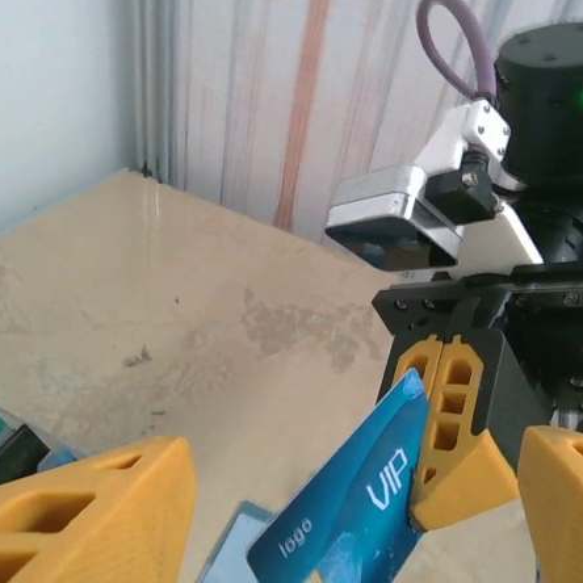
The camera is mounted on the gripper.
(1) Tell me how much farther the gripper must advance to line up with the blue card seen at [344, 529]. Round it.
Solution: 0.04 meters along the approach axis.
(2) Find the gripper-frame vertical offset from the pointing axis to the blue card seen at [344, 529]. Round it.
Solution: Shift 0.07 meters down.
